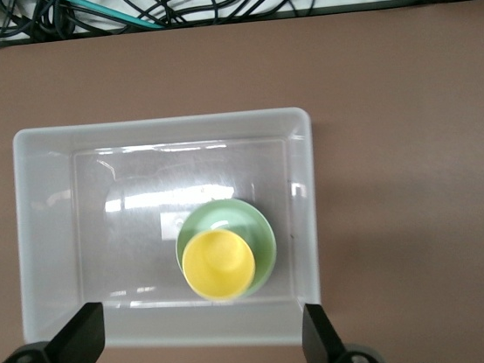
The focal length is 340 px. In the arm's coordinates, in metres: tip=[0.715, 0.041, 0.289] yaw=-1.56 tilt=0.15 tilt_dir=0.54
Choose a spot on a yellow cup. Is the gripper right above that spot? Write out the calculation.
Yellow cup: at (218, 260)
Spot straight below the gripper: (229, 261)
Offset right in the image ≈ -0.012 m
Offset up in the image ≈ 0.001 m
Image right, in the arm's axes = (cos(yaw), sin(yaw)) = (cos(-1.56), sin(-1.56)) = (0.011, -1.000)
Image up, in the arm's axes = (-sin(yaw), cos(yaw)) = (1.000, 0.011)
Move = offset right · image right + offset up · image up = -0.012 · (0.011, -1.000) + 0.001 · (1.000, 0.011) = (0.001, 0.012) m
Goal = tip + move = (0.715, 0.041) + (0.001, 0.012) = (0.716, 0.053) m
Distance to move = √(0.001² + 0.012²) = 0.012 m
Lined up (within 0.02 m)? 0.012 < 0.02, so yes
